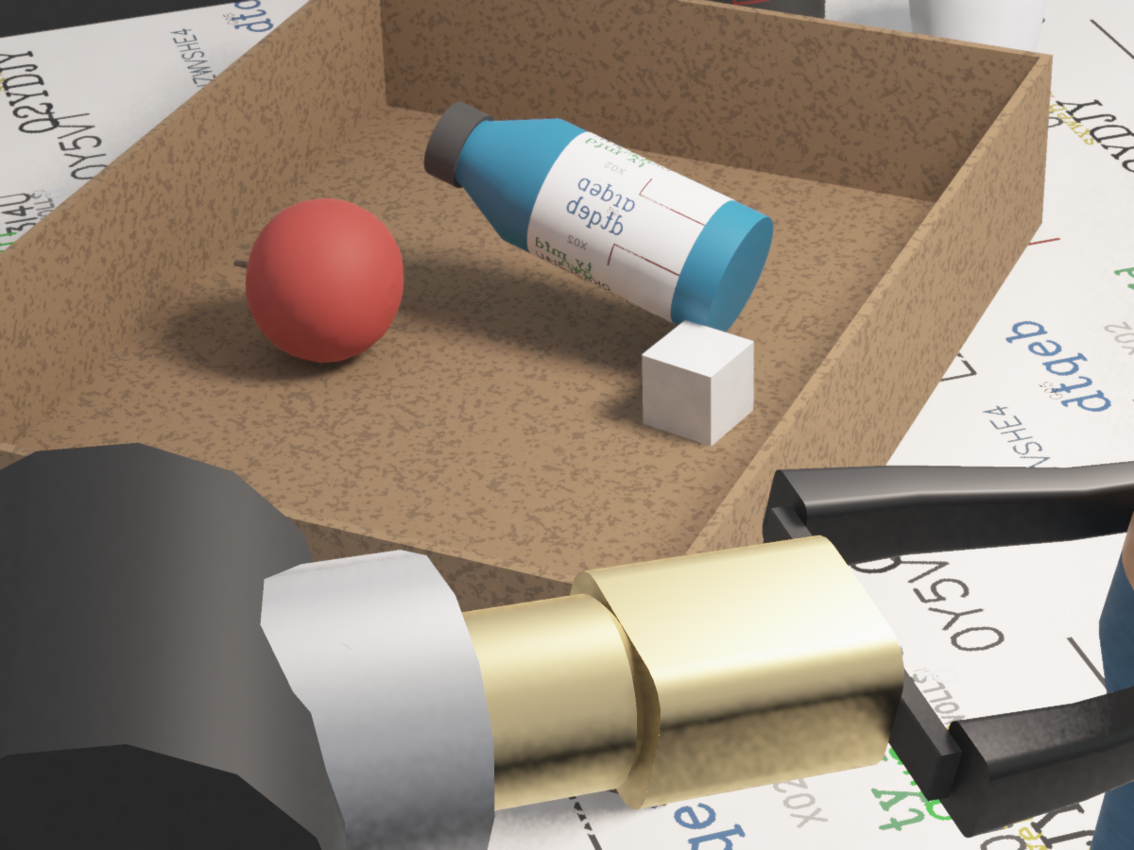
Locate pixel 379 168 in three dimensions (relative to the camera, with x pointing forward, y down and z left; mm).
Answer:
(1278, -108, 79)

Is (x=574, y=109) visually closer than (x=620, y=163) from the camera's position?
No

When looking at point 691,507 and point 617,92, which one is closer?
point 691,507

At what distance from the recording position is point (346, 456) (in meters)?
1.09

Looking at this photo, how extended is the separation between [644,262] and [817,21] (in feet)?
0.57

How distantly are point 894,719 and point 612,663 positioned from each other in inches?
2.68

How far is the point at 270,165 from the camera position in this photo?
1.24m

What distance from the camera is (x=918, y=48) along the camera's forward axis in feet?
3.96

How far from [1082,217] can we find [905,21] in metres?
0.20

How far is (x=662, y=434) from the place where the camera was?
1094 millimetres

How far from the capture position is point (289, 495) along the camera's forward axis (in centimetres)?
106.7

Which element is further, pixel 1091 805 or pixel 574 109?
pixel 574 109

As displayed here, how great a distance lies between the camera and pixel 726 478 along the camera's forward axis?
3.506ft

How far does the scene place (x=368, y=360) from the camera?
1.14 metres

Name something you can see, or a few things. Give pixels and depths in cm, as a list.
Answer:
- block (697, 382): 107.6 cm

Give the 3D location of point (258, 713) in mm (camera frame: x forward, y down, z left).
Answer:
(572, 55, 58)

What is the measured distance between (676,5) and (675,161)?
7.0 centimetres

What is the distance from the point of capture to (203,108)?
117.9 cm
